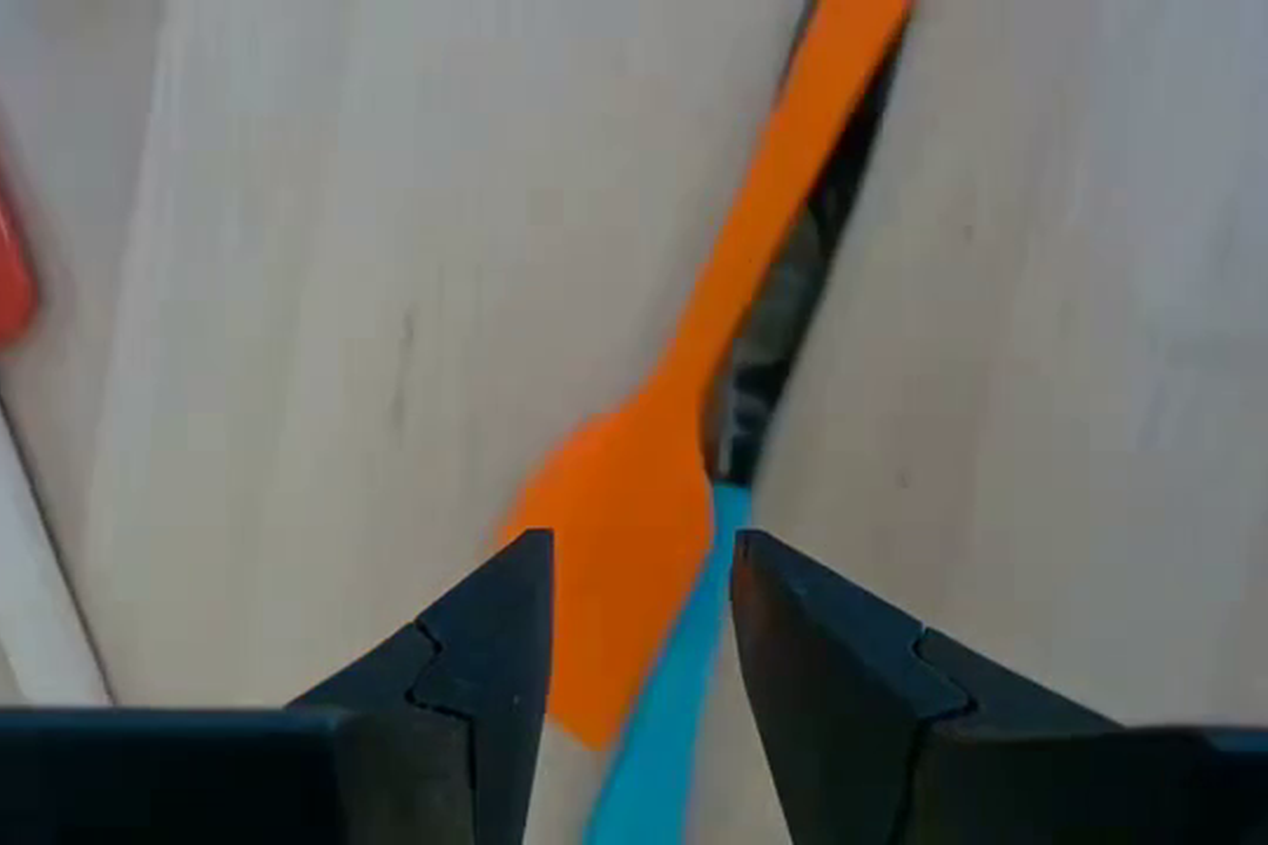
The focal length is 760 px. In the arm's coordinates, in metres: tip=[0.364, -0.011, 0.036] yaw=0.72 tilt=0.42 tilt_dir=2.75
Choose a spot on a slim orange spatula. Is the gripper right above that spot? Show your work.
Slim orange spatula: pixel (621, 552)
Spot straight below the gripper: (662, 534)
Offset right in the picture ≈ -0.008 m
Offset up in the picture ≈ -0.003 m
Picture right, in the arm's axes = (cos(yaw), sin(yaw)) = (cos(0.72), sin(0.72)) = (0.752, 0.659)
Picture up, in the arm's axes = (-sin(yaw), cos(yaw)) = (-0.659, 0.752)
Move = offset right × picture right + offset up × picture up = -0.008 × (0.752, 0.659) + (-0.003) × (-0.659, 0.752) = (-0.004, -0.008) m
Goal = tip + move = (0.364, -0.011) + (-0.004, -0.008) = (0.360, -0.019) m
Distance to move = √((-0.004)² + (-0.008)²) = 0.009 m
Lined up (within 0.02 m)? 0.009 < 0.02, so yes
